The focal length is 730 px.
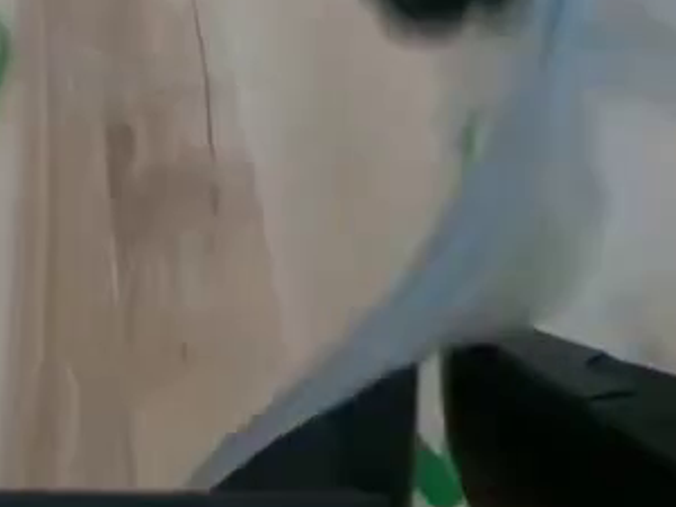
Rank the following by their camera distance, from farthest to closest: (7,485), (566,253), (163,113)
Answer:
(163,113) → (566,253) → (7,485)

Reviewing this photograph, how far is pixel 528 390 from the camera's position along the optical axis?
0.077m

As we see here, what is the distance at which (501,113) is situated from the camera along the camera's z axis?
23.2 cm

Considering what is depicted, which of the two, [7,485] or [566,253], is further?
[566,253]

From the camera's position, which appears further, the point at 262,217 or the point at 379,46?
the point at 379,46

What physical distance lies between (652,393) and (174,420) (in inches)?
5.91

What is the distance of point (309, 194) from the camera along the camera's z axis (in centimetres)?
22.1

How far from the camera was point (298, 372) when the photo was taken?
0.200m

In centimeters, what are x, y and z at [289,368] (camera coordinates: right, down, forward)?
(-1.3, 3.1, 20.1)

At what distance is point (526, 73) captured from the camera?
23.8 cm

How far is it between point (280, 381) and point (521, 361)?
126 mm

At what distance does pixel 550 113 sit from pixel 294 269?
9.7cm

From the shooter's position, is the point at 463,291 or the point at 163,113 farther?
the point at 163,113

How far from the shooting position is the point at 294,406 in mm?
197

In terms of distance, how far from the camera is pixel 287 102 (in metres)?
0.234

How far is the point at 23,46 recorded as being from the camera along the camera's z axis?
245mm

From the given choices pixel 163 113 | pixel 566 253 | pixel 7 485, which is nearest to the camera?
pixel 7 485

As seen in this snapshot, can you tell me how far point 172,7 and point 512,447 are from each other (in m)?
0.223

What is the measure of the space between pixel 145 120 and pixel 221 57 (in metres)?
0.034

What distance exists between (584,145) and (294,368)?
114 mm

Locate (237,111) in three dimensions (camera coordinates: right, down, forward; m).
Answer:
(-0.032, -0.046, 0.233)

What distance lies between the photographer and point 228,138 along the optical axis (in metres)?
0.230

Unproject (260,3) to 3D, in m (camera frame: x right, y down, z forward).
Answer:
(-0.027, -0.087, 0.251)
